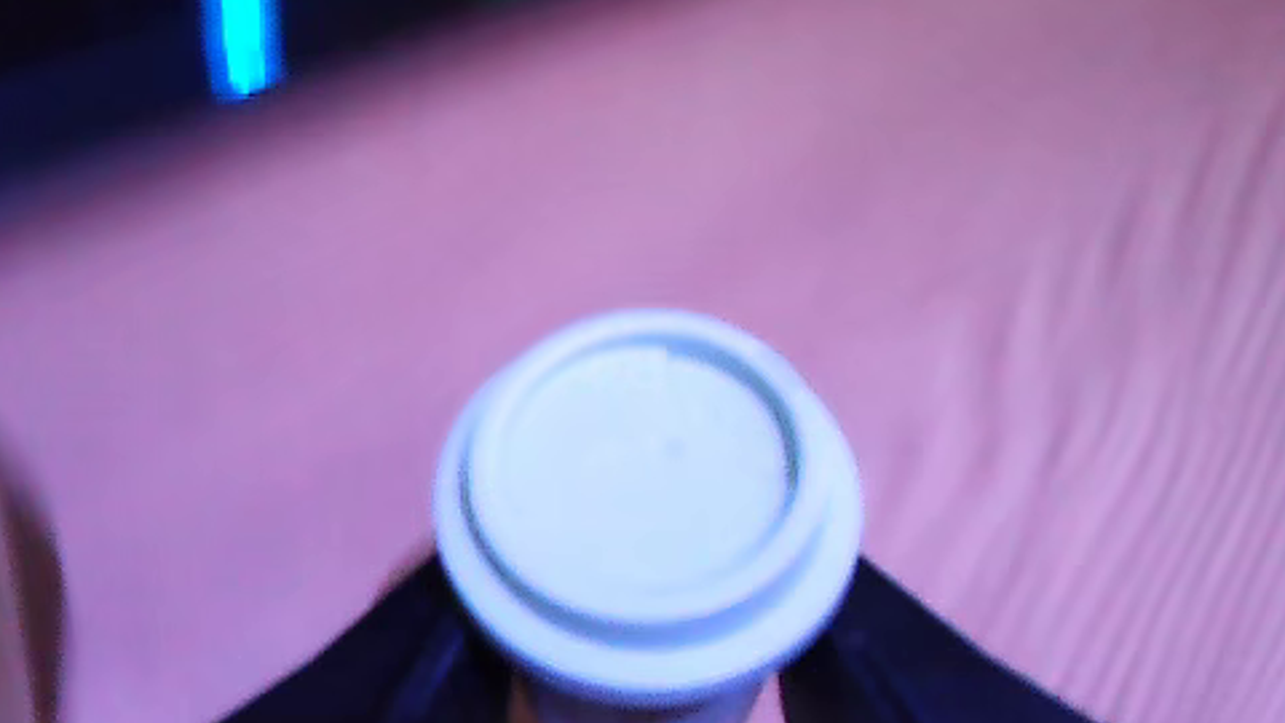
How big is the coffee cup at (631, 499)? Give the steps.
True span ≈ 3.4 cm
Endpoints: (522, 354), (766, 680)
Apparent span = sqrt((766 - 522)^2 + (680 - 354)^2) = 407 px
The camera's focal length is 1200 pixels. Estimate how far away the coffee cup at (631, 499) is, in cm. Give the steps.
Depth = focal length * true span / apparent span = 1200 * 3.4 / 407 = 10.0 cm
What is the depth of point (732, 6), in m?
0.294
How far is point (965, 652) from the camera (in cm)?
9.3
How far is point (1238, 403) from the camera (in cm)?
22.2
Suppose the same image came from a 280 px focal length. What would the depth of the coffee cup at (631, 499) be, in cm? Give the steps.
Depth = focal length * true span / apparent span = 280 * 3.4 / 407 = 2.3 cm
